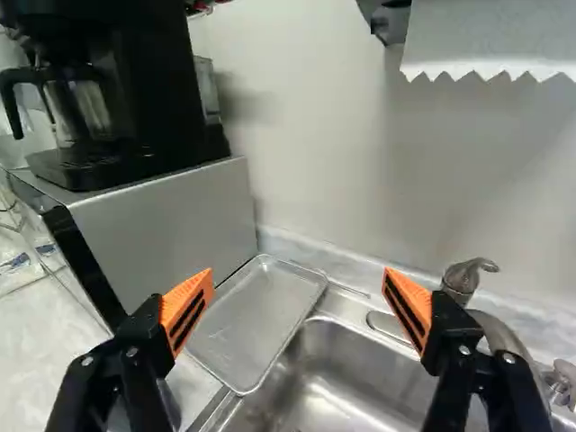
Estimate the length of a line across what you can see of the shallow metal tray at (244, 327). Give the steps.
Actual size: about 31.5 cm
Endpoints: (213, 374), (288, 263)
Apparent size = sqrt((288 - 213)^2 + (374 - 263)^2) = 134 px
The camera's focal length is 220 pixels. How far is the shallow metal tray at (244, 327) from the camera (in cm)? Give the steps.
Distance = focal length * actual size / apparent size = 220 * 31.5 / 134 = 51.7 cm
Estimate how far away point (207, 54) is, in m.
0.534
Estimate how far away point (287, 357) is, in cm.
44.9
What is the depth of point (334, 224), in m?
0.566
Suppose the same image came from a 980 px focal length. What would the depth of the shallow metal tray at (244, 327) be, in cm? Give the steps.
Distance = focal length * actual size / apparent size = 980 * 31.5 / 134 = 230.4 cm
